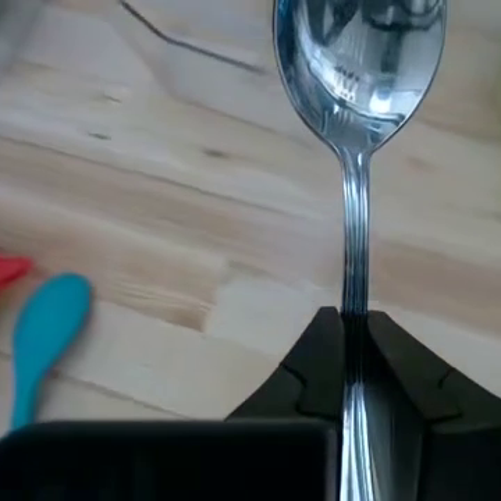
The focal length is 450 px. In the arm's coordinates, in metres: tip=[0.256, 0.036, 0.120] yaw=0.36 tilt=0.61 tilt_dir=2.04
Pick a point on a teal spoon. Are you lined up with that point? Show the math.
Teal spoon: pixel (53, 317)
Spot straight below the gripper: (351, 349)
Error right in the picture ≈ -0.163 m
Error up in the picture ≈ 0.016 m
Picture right, in the arm's axes = (cos(yaw), sin(yaw)) = (cos(0.36), sin(0.36)) = (0.936, 0.352)
Picture up, in the arm's axes = (-sin(yaw), cos(yaw)) = (-0.352, 0.936)
Move = error right · picture right + error up · picture up = -0.163 · (0.936, 0.352) + 0.016 · (-0.352, 0.936) = (-0.158, -0.042) m
Goal = tip + move = (0.256, 0.036) + (-0.158, -0.042) = (0.098, -0.006) m
Length of the move = √((-0.158)² + (-0.042)²) = 0.163 m
Lined up (within 0.02 m)? 0.163 ≥ 0.02, so no
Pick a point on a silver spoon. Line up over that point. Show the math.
Silver spoon: pixel (359, 48)
Spot straight below the gripper: (351, 349)
Error right in the picture ≈ 0.001 m
Error up in the picture ≈ 0.064 m
Picture right, in the arm's axes = (cos(yaw), sin(yaw)) = (cos(0.36), sin(0.36)) = (0.936, 0.352)
Picture up, in the arm's axes = (-sin(yaw), cos(yaw)) = (-0.352, 0.936)
Move = error right · picture right + error up · picture up = 0.001 · (0.936, 0.352) + 0.064 · (-0.352, 0.936) = (-0.022, 0.060) m
Goal = tip + move = (0.256, 0.036) + (-0.022, 0.060) = (0.234, 0.096) m
Length of the move = √((-0.022)² + 0.060²) = 0.064 m
Already lined up (within 0.02 m)? 0.064 ≥ 0.02, so no
